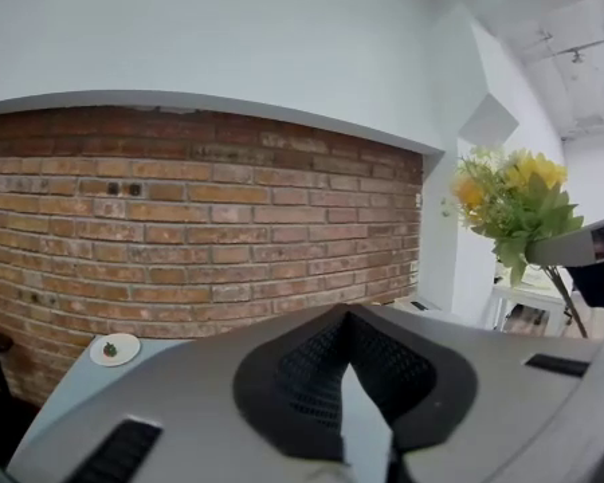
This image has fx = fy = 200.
> Tell me if pixel (459, 269) is farther away than pixel (302, 122). Answer yes or no.
yes
> Is pixel (513, 125) less than 9 inches away from where the picture was taken? Answer yes or no.
no
> What distance is pixel (330, 65) from the camera at in inches?
17.2 inches
> Can you see whether pixel (422, 342) or the brick wall at pixel (165, 228) is farther from the camera?
the brick wall at pixel (165, 228)
> Measure the straight-line distance from the brick wall at pixel (165, 228) to pixel (513, 125). (in inches)
56.1 inches
> From this vantage point, how far off is pixel (192, 222) in inches?
21.5 inches
> Say the depth of pixel (271, 132). (in inches)
22.0 inches
